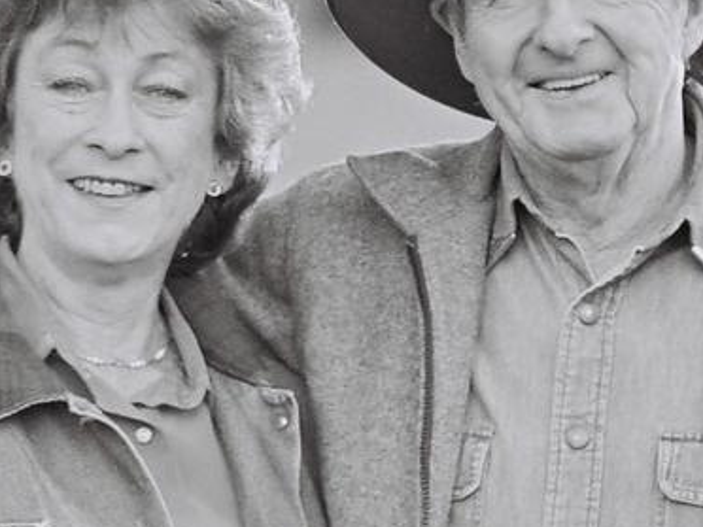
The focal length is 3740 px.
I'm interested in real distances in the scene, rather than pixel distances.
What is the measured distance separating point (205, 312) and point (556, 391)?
26.1 inches

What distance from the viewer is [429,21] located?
18.8 feet

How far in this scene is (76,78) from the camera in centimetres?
501

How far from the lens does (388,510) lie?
5.08 meters

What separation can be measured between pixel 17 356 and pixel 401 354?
2.15ft

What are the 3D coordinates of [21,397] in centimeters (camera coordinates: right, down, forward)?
(-42, 17, 473)

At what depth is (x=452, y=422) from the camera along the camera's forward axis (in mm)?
5035

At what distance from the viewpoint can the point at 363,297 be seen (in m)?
5.39

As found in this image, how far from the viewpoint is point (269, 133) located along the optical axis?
547cm

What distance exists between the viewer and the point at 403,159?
5.63 metres

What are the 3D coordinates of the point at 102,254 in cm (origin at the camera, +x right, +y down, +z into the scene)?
(-33, -1, 500)

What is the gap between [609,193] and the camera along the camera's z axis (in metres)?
5.27

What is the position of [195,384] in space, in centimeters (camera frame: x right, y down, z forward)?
(-22, 17, 519)

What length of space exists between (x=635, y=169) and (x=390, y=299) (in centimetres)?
40

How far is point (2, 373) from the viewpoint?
4.76 meters

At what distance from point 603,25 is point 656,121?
0.70 ft

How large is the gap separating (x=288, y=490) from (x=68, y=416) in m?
0.41

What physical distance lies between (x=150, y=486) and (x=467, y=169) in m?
0.97
